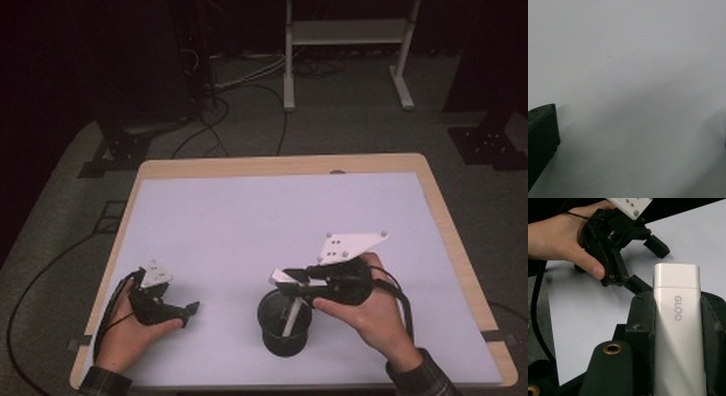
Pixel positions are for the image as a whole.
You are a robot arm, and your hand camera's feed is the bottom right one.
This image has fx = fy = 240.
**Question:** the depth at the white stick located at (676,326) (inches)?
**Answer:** About 3.7 inches.

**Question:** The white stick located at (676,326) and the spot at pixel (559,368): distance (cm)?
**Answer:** roughly 23.1 centimetres

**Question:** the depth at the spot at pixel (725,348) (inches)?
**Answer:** Somewhere near 2.8 inches.

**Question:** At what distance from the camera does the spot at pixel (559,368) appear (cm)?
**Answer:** 29.0 centimetres or so.

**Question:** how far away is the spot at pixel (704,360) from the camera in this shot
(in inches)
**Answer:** Maybe 3.5 inches.

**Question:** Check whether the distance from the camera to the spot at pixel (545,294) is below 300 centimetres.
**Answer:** yes

